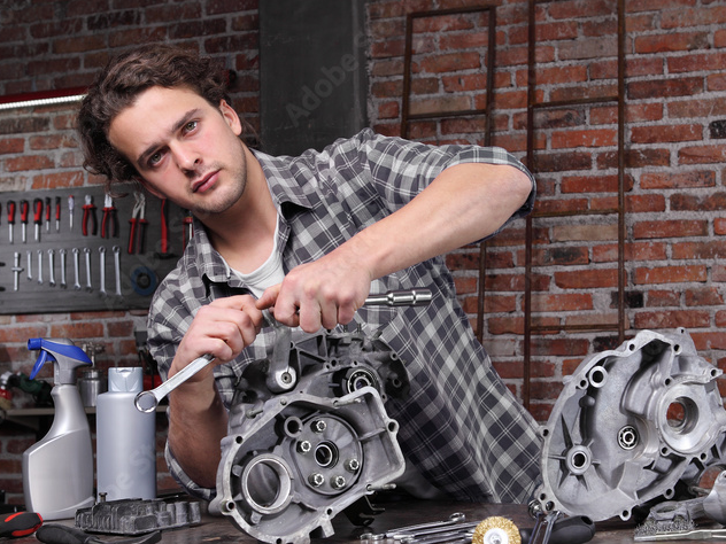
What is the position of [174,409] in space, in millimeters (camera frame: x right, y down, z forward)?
(-370, 270, 1800)

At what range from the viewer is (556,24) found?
3.87m

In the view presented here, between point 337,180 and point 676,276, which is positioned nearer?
point 337,180

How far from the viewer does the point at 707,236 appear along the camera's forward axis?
3626 mm

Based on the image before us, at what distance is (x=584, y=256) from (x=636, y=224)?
255 millimetres

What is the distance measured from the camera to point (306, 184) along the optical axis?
2065 millimetres

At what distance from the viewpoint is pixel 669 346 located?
1418 mm

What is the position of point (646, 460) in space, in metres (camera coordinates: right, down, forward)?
(0.45, 0.30, 1.40)

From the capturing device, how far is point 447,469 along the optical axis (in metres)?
1.88

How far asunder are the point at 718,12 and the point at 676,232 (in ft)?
3.03

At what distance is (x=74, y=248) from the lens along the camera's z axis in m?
4.53

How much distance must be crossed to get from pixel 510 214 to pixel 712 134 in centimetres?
223

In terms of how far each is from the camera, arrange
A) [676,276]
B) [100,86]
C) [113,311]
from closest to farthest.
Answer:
[100,86] < [676,276] < [113,311]

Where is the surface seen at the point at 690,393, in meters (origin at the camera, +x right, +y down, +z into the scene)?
(0.52, 0.19, 1.41)

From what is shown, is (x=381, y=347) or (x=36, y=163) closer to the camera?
(x=381, y=347)

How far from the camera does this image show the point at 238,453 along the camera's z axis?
4.62 feet

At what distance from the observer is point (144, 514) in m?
1.64

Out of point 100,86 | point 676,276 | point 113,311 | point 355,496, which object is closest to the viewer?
point 355,496

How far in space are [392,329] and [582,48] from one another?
235cm

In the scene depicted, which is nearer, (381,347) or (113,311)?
(381,347)

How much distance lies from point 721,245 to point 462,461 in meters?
2.20

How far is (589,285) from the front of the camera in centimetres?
376

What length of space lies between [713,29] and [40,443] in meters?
3.04
